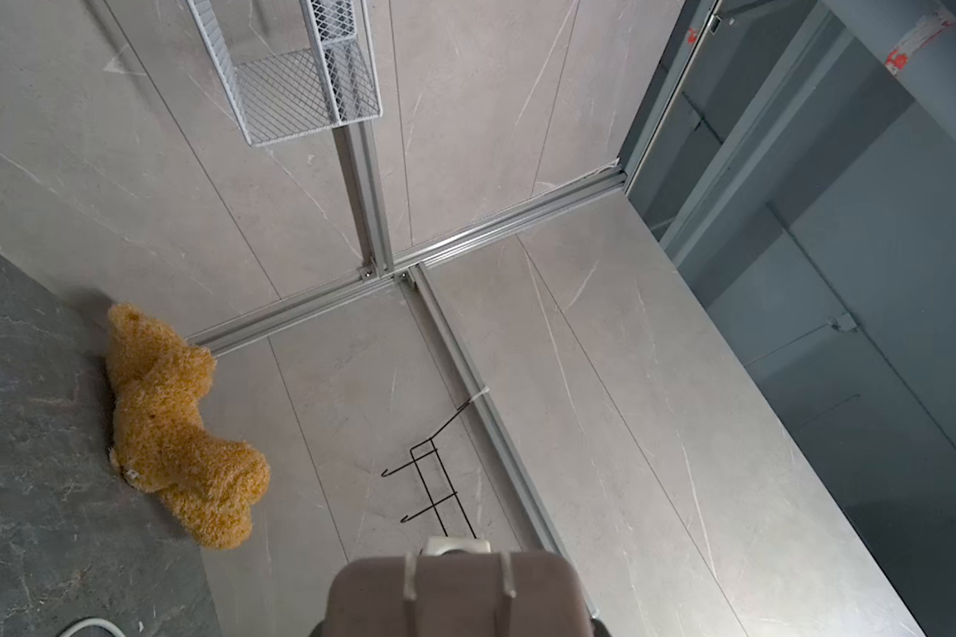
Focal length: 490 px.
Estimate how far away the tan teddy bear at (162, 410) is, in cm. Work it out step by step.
Actual span ~ 32.1 cm
Edge pixels: (110, 307), (233, 548)
Span in the image = sqrt((233 - 110)**2 + (548 - 307)**2) = 271 px
Depth = focal length * actual span / span in the image = 490 * 32.1 / 271 = 58.0 cm
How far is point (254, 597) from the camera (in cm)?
73.9
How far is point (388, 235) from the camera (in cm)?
80.7
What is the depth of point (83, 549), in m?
0.467
